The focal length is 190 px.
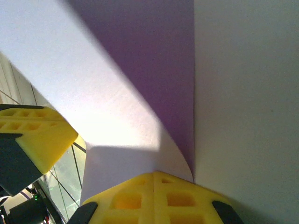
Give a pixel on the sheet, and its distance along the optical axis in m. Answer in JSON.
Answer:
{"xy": [140, 56], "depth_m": 0.075}

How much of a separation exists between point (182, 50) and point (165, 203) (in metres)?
0.05

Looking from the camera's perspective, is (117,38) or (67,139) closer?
(117,38)

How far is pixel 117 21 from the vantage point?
0.08 metres

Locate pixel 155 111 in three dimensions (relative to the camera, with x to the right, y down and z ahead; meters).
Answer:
(0.002, -0.001, 0.079)

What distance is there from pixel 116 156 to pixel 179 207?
0.211 ft

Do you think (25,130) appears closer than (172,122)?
No

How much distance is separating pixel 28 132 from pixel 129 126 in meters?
0.08

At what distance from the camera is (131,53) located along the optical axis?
0.08 m

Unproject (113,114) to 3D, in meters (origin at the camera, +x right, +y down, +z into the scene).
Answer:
(-0.020, 0.001, 0.101)

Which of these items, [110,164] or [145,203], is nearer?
[145,203]

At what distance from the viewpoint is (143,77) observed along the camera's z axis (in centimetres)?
7.7

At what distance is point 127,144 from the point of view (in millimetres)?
102

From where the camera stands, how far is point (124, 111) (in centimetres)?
9.3

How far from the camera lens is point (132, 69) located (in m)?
0.08

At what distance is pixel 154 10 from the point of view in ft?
0.21

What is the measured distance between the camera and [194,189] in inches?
2.78

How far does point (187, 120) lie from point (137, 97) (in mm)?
26
